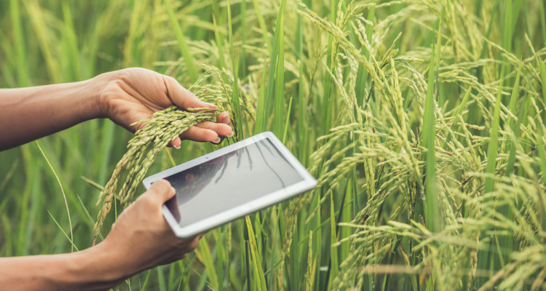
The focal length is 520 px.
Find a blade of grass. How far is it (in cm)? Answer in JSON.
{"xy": [429, 145], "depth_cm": 65.1}
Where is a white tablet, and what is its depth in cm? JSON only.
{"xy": [231, 183], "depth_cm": 72.8}
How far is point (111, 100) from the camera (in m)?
0.90
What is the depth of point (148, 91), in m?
0.90
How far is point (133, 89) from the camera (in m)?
0.92
